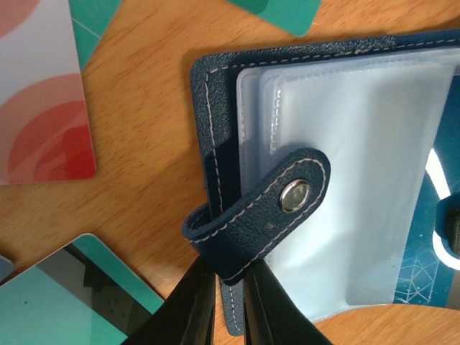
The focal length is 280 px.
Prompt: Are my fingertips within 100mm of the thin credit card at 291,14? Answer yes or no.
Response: Yes.

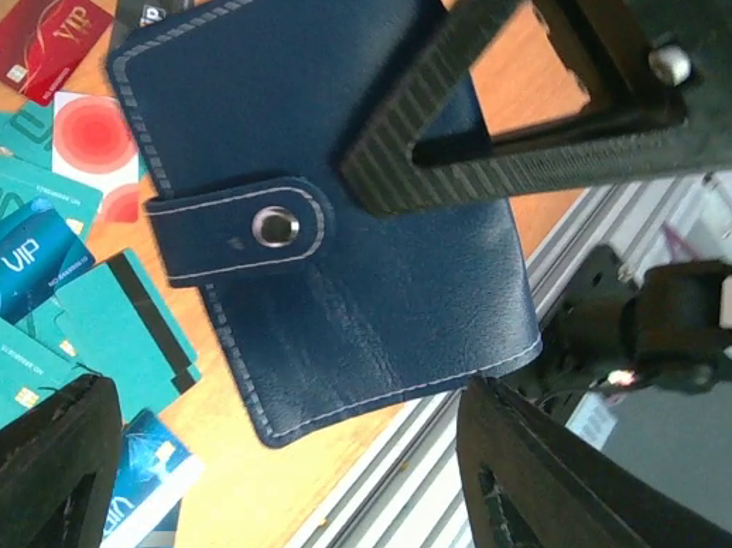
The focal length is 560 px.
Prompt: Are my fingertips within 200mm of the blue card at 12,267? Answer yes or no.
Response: No.

